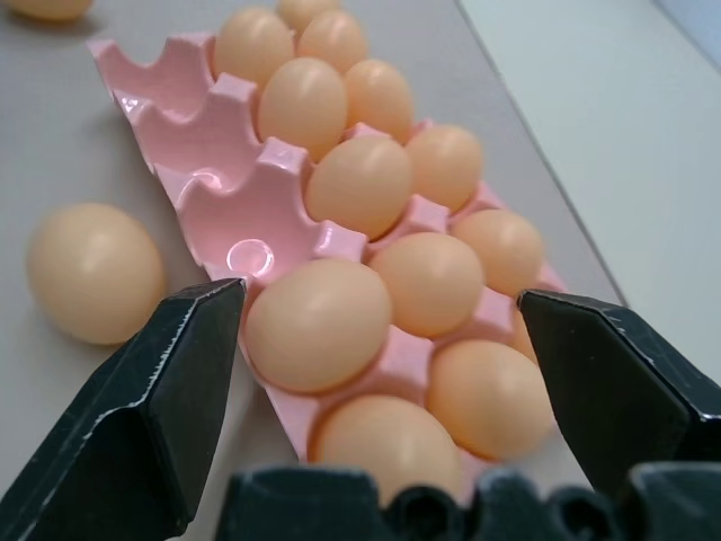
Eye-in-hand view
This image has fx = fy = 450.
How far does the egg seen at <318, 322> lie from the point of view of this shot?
From where the picture was taken, the egg seen at <318, 322> is about 130mm away.
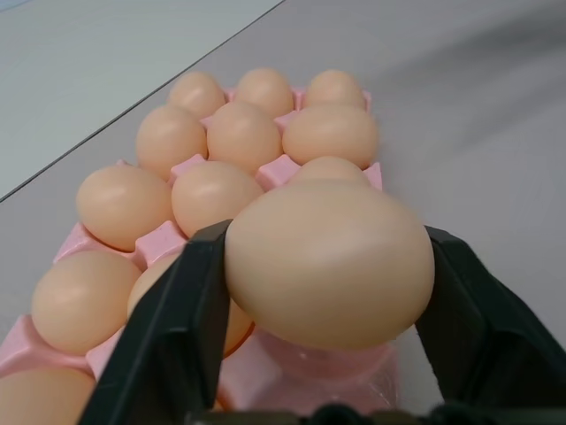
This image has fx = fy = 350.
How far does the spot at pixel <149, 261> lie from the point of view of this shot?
From where the picture was taken, the spot at pixel <149, 261> is about 139mm away.
